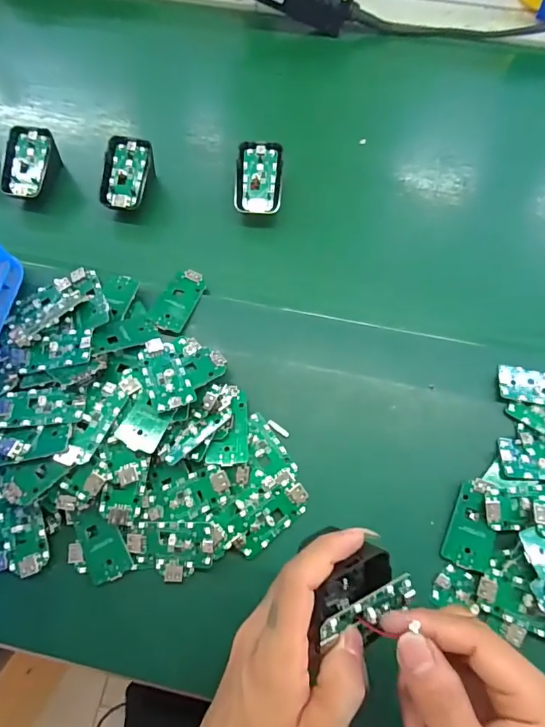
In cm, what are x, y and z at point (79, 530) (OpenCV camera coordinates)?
(-14.4, 12.5, 33.3)

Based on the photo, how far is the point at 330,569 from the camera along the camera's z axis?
8.68 inches

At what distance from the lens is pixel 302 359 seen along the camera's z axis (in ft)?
1.275

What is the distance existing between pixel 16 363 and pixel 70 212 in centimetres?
19.4

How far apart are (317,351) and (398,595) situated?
0.200 meters

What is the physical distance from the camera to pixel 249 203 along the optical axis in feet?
1.397

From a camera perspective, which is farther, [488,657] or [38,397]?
[38,397]

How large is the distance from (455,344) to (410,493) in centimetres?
13.0

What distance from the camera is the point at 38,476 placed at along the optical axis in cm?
31.2

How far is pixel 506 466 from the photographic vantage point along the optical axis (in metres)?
0.339

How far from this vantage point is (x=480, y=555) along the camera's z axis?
0.321 metres

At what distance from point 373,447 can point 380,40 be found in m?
0.500

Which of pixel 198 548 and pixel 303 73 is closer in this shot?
pixel 198 548

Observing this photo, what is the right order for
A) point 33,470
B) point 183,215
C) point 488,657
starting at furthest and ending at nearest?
point 183,215 > point 33,470 > point 488,657

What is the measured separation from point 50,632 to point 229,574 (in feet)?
0.461

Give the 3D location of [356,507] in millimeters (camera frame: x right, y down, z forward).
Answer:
(66, 112, 346)

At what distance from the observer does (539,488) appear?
0.333 meters

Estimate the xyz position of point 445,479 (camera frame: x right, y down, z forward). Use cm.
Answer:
(13.3, 8.9, 34.3)

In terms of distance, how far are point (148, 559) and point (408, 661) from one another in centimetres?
19.6

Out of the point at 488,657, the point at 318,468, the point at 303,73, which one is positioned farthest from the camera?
the point at 303,73

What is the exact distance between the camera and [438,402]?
36.5 centimetres

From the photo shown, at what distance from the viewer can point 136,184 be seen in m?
0.431

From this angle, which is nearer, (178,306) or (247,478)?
(247,478)
